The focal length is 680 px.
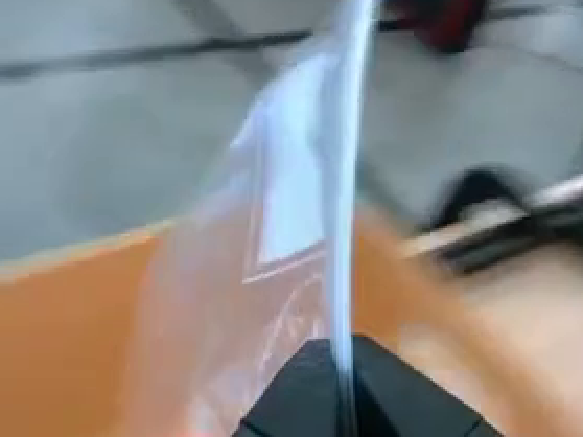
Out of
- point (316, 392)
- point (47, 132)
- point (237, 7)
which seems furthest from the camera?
point (237, 7)

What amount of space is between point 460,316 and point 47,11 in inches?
89.38

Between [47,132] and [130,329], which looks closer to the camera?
[130,329]

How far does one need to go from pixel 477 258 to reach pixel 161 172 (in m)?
1.351

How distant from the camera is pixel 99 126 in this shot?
184.6 cm

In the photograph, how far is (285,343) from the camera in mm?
130

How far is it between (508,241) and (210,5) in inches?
87.62

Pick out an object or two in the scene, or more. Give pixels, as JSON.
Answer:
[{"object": "bag", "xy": [285, 226]}]

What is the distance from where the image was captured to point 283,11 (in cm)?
267.4

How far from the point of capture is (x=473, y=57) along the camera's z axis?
2594mm

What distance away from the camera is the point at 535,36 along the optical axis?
9.555 feet

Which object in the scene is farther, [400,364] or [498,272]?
[498,272]

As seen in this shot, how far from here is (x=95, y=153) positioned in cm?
175.9

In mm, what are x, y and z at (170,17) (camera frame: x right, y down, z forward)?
(-431, -706, 2410)

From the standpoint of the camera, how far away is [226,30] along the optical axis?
8.011 ft

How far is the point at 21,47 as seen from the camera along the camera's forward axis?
204.9 centimetres

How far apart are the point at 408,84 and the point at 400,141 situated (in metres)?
0.366

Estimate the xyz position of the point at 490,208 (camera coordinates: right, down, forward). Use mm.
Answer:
(155, -8, 539)
